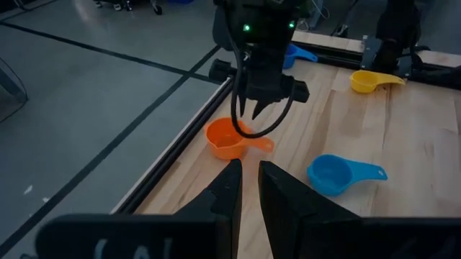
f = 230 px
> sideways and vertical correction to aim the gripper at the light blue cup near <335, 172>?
Right by 18.1 centimetres, then down by 16.3 centimetres
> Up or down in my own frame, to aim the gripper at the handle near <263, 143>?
Down
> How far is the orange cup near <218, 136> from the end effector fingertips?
40.3 centimetres
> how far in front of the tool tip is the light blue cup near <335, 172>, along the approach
28.5 centimetres
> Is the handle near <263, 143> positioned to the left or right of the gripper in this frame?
Right
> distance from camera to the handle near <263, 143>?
46.6 centimetres
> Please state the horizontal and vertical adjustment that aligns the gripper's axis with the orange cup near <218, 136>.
Left by 4.1 centimetres, then down by 12.8 centimetres
